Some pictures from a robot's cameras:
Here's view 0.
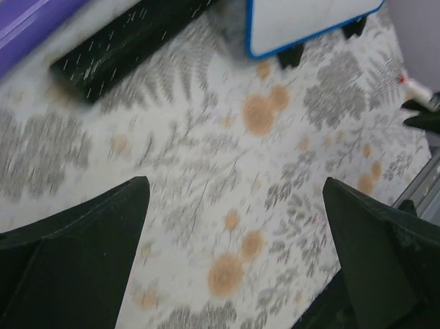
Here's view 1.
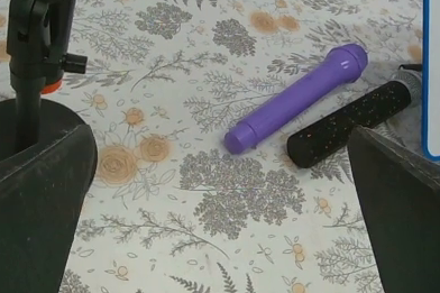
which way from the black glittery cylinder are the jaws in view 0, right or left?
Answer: Right
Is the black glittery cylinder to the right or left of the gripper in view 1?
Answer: Right
